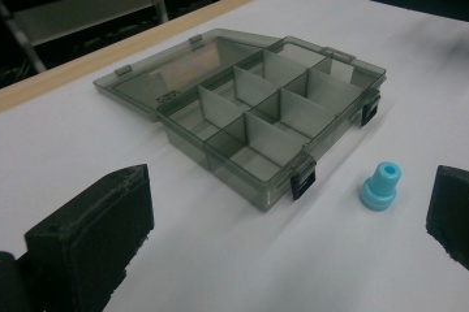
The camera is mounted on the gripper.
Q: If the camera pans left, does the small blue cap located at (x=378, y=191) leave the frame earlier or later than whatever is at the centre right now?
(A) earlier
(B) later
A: A
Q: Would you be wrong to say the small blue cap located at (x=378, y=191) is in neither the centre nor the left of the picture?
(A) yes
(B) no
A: B
